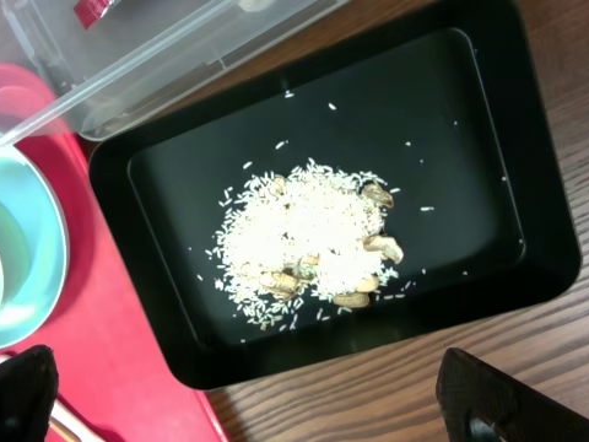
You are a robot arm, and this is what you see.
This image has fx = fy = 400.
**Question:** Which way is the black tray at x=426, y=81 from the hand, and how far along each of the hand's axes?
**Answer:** Right: 11.5 cm; up: 4.6 cm; forward: 20.0 cm

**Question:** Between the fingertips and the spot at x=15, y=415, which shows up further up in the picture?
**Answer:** The fingertips

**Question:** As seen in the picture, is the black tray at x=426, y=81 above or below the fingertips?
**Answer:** Above

